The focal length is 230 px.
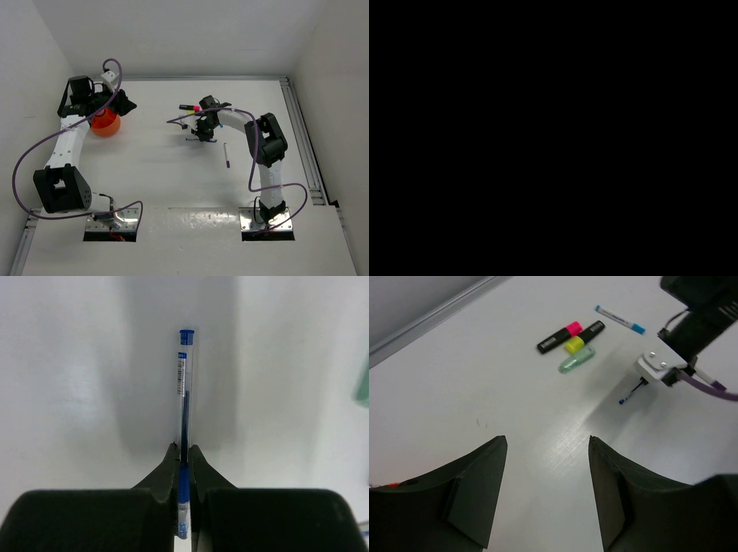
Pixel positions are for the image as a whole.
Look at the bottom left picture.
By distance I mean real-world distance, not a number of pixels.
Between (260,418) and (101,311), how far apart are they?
0.373 feet

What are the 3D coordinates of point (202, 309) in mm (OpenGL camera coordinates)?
(8, 59, -123)

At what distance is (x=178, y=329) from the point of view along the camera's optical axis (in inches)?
5.00

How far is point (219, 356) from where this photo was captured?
132 millimetres

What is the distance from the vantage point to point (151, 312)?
0.405 feet

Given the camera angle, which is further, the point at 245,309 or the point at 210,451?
the point at 210,451

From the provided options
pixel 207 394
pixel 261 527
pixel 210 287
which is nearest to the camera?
pixel 261 527

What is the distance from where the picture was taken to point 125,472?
0.159 meters

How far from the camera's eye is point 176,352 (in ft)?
0.430

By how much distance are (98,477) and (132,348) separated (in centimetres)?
9.4

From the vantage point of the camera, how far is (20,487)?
0.162 m

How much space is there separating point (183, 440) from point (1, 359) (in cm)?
11.8

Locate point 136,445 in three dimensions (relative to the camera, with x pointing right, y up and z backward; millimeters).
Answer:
(-35, -19, -152)

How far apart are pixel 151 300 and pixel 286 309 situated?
0.244 ft

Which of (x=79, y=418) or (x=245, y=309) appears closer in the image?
(x=245, y=309)

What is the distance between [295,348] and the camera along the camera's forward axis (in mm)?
132

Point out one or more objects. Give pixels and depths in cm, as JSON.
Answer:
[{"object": "blue pen", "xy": [185, 379], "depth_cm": 13.3}]

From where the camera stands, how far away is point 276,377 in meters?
0.138
